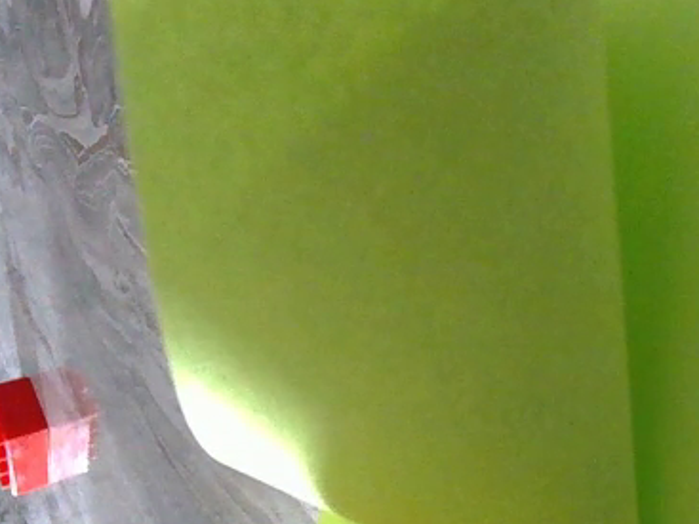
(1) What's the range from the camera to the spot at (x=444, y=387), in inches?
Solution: 2.8in
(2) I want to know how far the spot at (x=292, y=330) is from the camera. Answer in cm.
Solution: 8.7cm
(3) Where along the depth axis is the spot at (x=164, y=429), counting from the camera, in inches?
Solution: 7.4in
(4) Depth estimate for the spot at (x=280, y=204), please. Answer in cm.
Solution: 8.1cm
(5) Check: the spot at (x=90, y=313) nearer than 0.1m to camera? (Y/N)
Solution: N
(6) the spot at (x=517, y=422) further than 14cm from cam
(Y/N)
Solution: N
